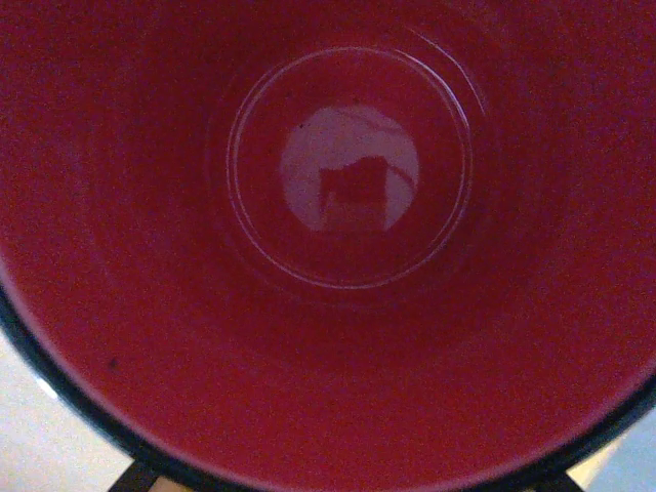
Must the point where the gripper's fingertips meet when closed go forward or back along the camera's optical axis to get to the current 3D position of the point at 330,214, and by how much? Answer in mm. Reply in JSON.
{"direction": "forward", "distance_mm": 30}

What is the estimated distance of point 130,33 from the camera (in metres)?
0.062

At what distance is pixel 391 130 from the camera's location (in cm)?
11.6

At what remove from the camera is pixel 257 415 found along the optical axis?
6.1cm

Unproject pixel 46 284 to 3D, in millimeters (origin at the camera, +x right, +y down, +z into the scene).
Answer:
(-36, 5, 49)

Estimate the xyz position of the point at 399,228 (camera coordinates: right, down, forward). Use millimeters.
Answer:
(20, -6, 120)

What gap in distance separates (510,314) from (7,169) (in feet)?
0.254

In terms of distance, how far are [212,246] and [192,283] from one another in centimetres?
2.0

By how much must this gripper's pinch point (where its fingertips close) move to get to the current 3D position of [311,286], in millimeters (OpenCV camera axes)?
(-8, -24, 30)

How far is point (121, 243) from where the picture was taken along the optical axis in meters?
0.067

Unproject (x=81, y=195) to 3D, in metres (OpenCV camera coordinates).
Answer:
(-0.038, -0.008, 0.060)

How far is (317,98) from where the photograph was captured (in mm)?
117

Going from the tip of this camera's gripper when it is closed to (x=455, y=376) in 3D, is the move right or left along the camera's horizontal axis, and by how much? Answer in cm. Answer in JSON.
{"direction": "right", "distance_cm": 1.9}

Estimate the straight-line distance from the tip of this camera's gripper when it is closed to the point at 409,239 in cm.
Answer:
5.2

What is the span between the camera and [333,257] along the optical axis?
124mm

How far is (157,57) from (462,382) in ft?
0.251

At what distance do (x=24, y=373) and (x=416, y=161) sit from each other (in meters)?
0.161

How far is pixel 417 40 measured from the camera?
10.4 cm

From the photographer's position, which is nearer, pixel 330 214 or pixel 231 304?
pixel 231 304

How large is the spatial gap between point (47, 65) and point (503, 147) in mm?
91

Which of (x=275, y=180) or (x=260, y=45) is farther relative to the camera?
(x=275, y=180)

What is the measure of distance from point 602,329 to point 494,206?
0.051m

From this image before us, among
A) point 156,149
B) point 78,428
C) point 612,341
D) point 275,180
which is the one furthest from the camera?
point 78,428

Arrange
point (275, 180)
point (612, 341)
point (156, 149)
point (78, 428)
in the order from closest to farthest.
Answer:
point (612, 341), point (156, 149), point (275, 180), point (78, 428)

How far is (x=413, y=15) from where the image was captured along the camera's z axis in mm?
101

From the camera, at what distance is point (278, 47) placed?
0.104 metres

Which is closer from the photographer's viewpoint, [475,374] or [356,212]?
[475,374]
